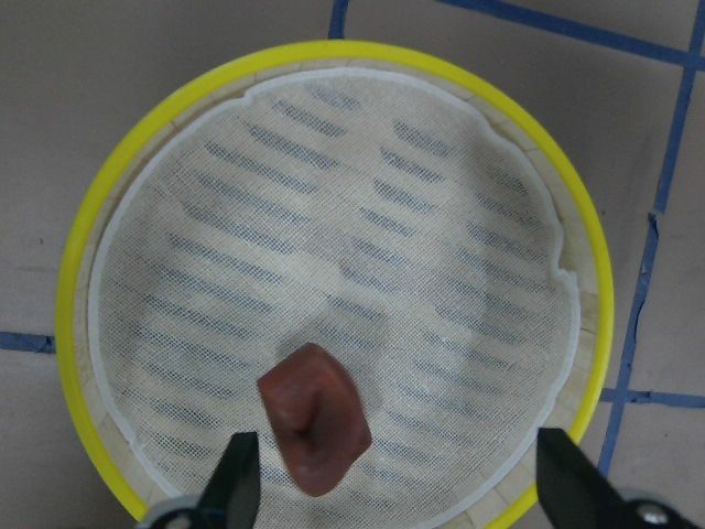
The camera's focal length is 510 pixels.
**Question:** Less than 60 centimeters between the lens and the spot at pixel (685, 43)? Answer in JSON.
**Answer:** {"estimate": true}

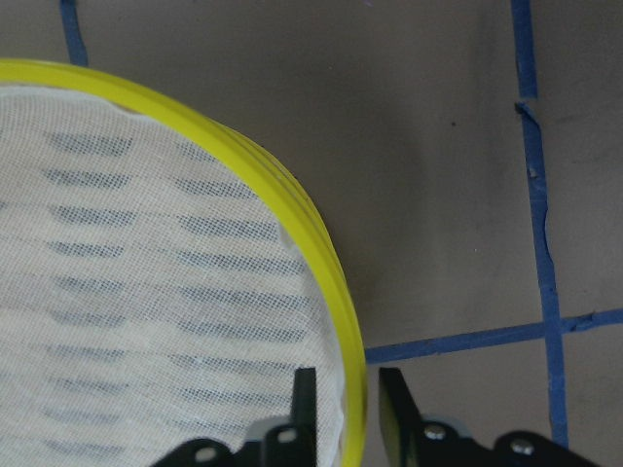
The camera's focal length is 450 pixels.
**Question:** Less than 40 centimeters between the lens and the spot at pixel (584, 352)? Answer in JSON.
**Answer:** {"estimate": true}

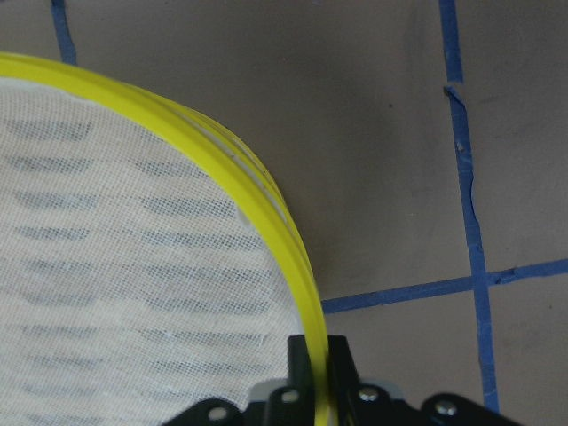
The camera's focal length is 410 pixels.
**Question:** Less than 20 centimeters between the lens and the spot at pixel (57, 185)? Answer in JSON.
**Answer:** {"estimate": true}

